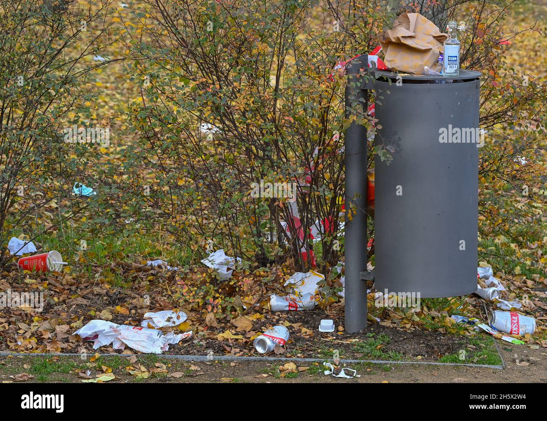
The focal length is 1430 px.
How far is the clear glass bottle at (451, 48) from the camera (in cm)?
772.7
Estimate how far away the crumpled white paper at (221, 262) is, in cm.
949.2
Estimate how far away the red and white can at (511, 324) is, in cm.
914.1
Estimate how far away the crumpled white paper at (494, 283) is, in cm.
1047.7
